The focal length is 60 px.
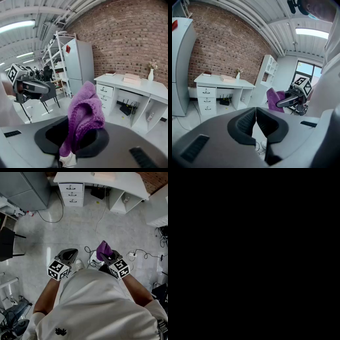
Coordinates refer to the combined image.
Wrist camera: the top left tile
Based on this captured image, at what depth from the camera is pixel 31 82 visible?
15.0 cm

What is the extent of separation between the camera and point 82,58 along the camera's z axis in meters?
1.199

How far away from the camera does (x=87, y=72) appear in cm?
141.2

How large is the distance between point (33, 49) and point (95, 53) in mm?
4642

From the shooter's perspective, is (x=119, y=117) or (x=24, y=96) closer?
(x=24, y=96)

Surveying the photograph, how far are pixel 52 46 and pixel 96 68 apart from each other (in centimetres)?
168.6

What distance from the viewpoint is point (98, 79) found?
1007 mm

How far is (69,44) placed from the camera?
43.03 inches

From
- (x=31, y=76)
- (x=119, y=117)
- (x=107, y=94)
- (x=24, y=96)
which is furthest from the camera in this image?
(x=119, y=117)

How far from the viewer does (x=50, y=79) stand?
216.5 centimetres

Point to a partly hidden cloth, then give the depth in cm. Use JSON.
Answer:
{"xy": [84, 107], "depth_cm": 7.9}

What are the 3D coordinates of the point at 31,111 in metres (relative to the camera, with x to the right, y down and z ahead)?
(-1.667, 0.906, 1.207)

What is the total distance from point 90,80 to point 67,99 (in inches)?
38.12

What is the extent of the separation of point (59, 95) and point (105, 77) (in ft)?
5.780

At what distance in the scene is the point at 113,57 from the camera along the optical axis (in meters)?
1.203

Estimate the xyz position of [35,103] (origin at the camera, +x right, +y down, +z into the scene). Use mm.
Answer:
(-1830, 759, 1567)

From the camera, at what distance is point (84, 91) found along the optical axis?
10.7 centimetres

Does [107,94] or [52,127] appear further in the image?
[107,94]
